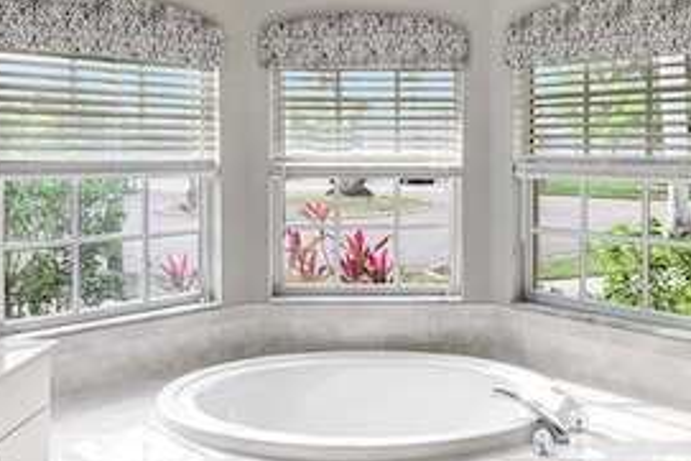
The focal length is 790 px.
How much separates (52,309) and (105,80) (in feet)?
3.06

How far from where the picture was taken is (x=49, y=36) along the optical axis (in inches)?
119

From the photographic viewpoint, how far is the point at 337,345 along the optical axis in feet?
11.8

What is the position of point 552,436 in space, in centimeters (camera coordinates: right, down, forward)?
(67, 66, 257)

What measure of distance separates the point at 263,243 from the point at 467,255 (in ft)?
3.04

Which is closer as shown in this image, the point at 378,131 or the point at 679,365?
the point at 679,365

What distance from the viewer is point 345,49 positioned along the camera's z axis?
11.4 feet

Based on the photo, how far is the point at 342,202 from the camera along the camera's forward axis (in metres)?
3.69

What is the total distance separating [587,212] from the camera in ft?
10.9

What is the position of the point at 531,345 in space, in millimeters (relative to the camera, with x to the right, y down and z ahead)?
(816, 492, 3438)

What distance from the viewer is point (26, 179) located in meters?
3.12

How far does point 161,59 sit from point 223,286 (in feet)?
3.36

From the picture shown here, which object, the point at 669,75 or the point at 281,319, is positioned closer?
the point at 669,75

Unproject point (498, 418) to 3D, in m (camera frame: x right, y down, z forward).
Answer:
(0.61, 0.74, 3.15)

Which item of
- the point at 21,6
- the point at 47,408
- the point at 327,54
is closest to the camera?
the point at 47,408

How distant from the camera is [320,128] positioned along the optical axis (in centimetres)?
360

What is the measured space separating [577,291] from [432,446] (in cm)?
124

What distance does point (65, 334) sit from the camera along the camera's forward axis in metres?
3.22

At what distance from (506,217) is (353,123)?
0.81m

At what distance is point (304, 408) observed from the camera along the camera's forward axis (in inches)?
133

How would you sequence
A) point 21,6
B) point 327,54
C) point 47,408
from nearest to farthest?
point 47,408, point 21,6, point 327,54

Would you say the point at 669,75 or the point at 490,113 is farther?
the point at 490,113

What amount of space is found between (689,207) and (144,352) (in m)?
2.28
